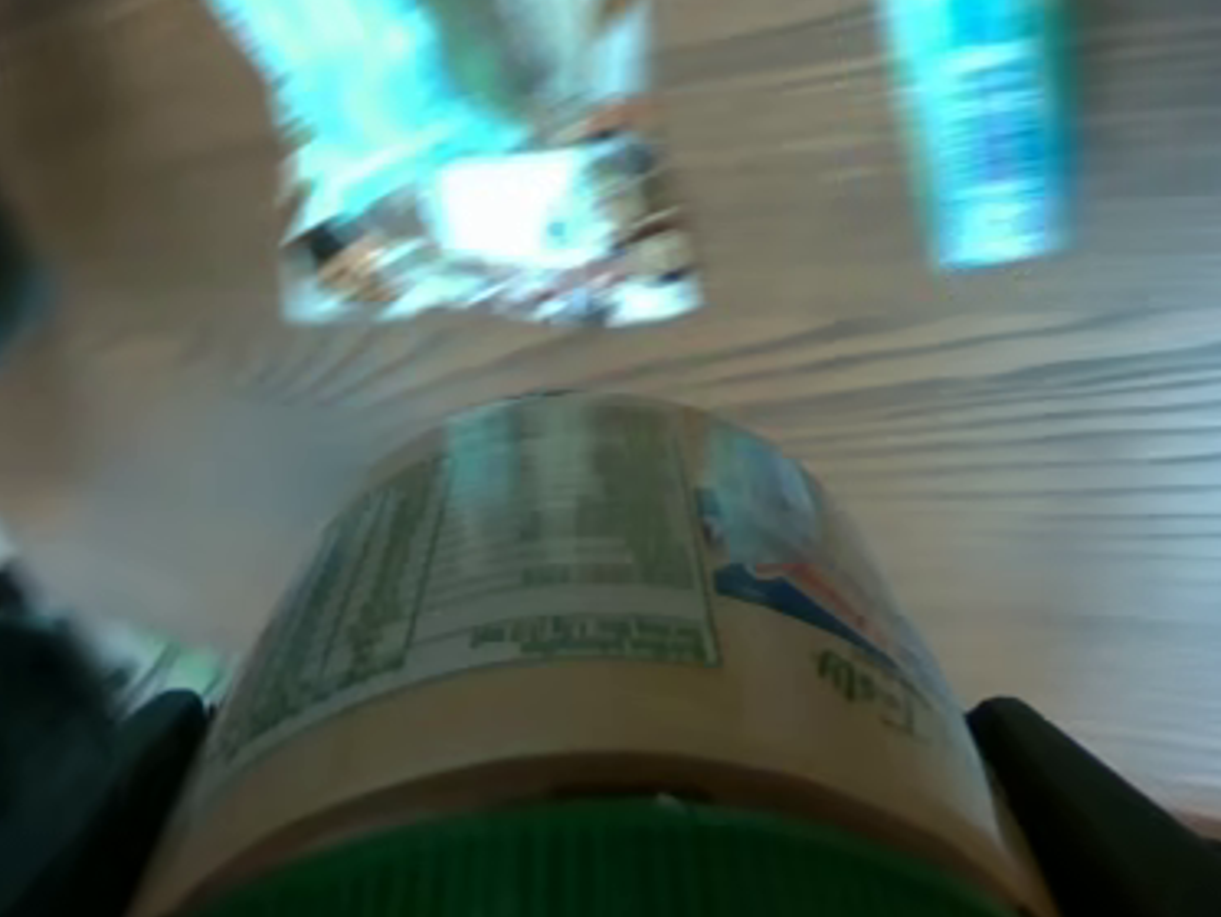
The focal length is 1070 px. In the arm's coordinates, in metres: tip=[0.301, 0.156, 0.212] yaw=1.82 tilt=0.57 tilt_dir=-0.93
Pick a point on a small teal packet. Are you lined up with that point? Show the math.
Small teal packet: at (970, 11)
Going straight down, the gripper lands at: (1059, 91)
Gap right in the image ≈ -0.020 m
Gap up in the image ≈ 0.015 m
Image right, in the arm's axes = (cos(yaw), sin(yaw)) = (cos(1.82), sin(1.82)) = (-0.247, 0.969)
Image up, in the arm's axes = (-sin(yaw), cos(yaw)) = (-0.969, -0.247)
Move = gap right × image right + gap up × image up = -0.020 × (-0.247, 0.969) + 0.015 × (-0.969, -0.247) = (-0.010, -0.023) m
New position = tip + move = (0.301, 0.156) + (-0.010, -0.023) = (0.291, 0.133) m
Distance to move = √((-0.010)² + (-0.023)²) = 0.025 m
Lined up (within 0.02 m)? 0.025 ≥ 0.02, so no
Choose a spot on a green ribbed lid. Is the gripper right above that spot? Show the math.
Green ribbed lid: at (584, 876)
Going straight down, the gripper lands at: (1059, 91)
Gap right in the image ≈ 0.012 m (measured in the arm's xy plane; from this camera angle, the point appears left of the landing spot)
Gap up in the image ≈ 0.030 m (measured in the arm's xy plane; from this camera angle, the point appears below the landing spot)
Image right, in the arm's axes = (cos(yaw), sin(yaw)) = (cos(1.82), sin(1.82)) = (-0.247, 0.969)
Image up, in the arm's axes = (-sin(yaw), cos(yaw)) = (-0.969, -0.247)
Move = gap right × image right + gap up × image up = 0.012 × (-0.247, 0.969) + 0.030 × (-0.969, -0.247) = (-0.032, 0.004) m
New position = tip + move = (0.301, 0.156) + (-0.032, 0.004) = (0.269, 0.160) m
Distance to move = √((-0.032)² + 0.004²) = 0.032 m
Lined up (within 0.02 m)? 0.032 ≥ 0.02, so no
